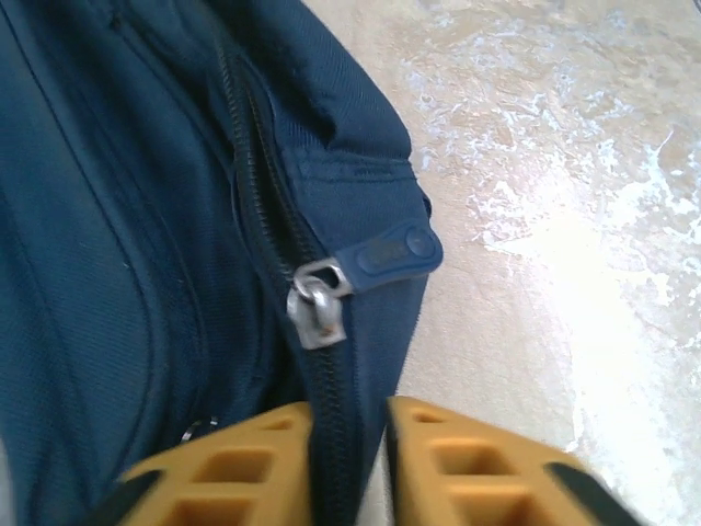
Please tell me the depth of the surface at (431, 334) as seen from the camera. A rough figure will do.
It's 0.15 metres away.

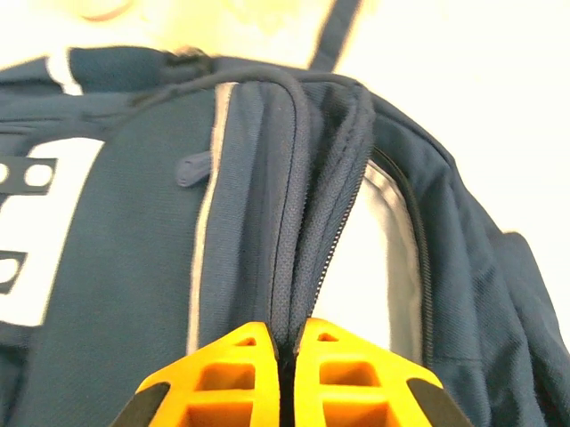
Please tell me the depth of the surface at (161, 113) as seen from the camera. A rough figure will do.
It's 0.20 metres away.

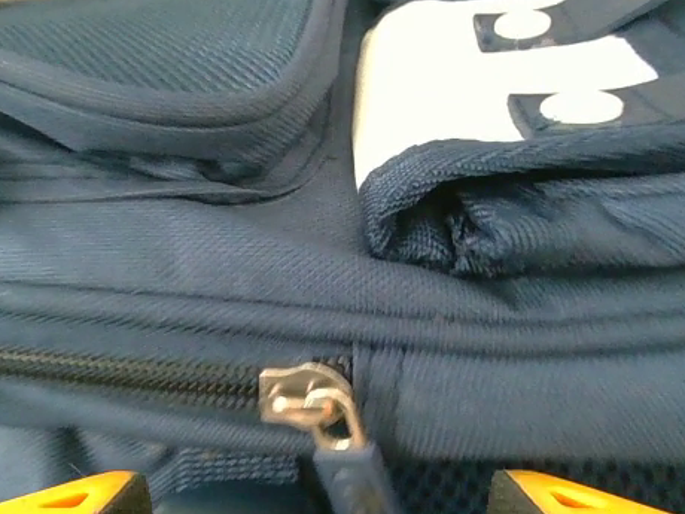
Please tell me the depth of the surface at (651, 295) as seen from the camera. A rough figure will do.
It's 0.09 metres away.

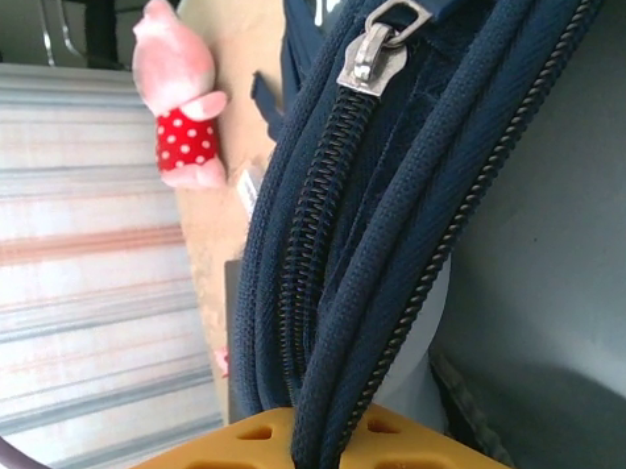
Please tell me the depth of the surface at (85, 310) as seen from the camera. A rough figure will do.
It's 0.72 metres away.

